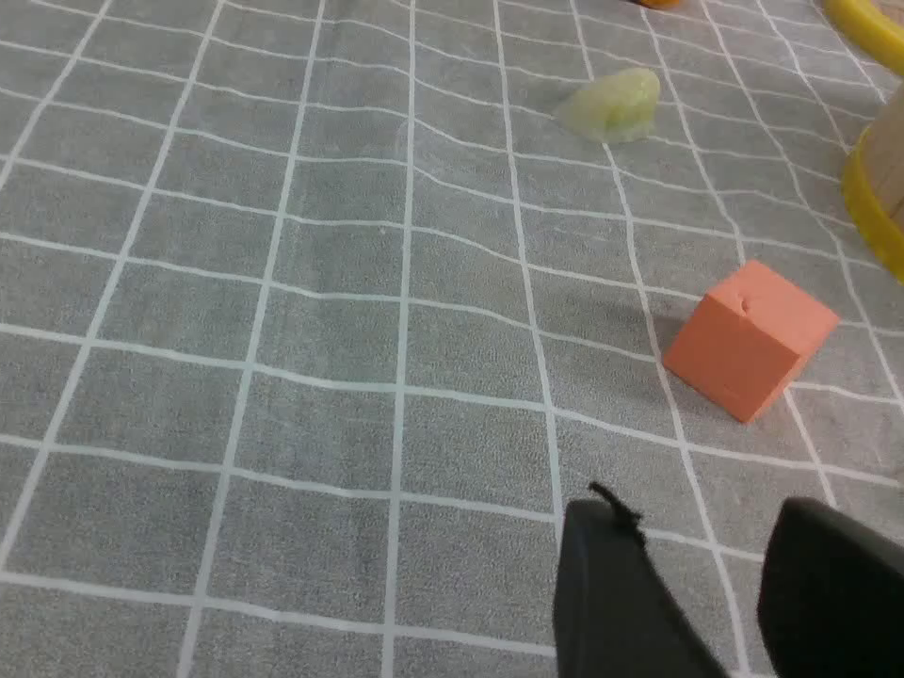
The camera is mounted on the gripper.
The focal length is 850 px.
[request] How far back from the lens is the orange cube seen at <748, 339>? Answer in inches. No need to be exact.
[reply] About 11 inches
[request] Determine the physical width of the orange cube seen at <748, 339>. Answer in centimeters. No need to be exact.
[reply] About 4 centimeters
